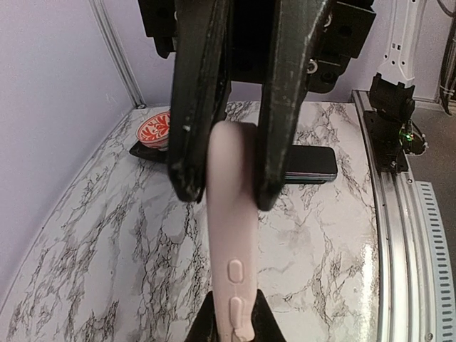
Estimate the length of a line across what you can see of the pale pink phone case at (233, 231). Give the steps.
Real size ≈ 1.1 cm
Endpoints: (209, 232), (257, 231)
Size in the image = sqrt((257 - 209)^2 + (232 - 231)^2) = 48 px
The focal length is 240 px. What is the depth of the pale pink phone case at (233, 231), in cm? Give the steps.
Distance from the camera = focal length * real size / size in the image = 240 * 1.1 / 48 = 5.5 cm
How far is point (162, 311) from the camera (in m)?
0.30
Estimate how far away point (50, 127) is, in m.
0.50
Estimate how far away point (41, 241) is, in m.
0.44
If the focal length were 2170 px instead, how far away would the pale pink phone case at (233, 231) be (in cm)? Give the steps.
Distance from the camera = focal length * real size / size in the image = 2170 * 1.1 / 48 = 49.7 cm
